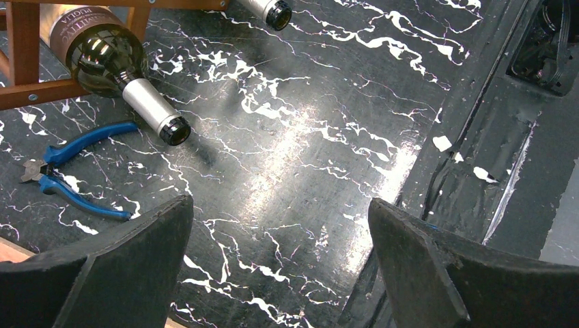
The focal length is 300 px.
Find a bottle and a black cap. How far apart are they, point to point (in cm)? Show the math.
Bottle: pixel (93, 44), depth ≈ 27.0 cm
Black cap: pixel (175, 132), depth ≈ 27.0 cm
Offset across the image ≈ 11.3 cm
Depth offset = 27.0 − 27.0 = 0.0 cm
Straight-line distance = √(offset across the image² + depth offset²) = √(11.3² + 0.0²) = 11.3 cm
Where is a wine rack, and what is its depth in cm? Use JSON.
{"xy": [24, 92], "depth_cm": 27.8}
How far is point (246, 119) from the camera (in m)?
0.360
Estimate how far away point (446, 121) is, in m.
0.353
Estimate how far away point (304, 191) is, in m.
0.338
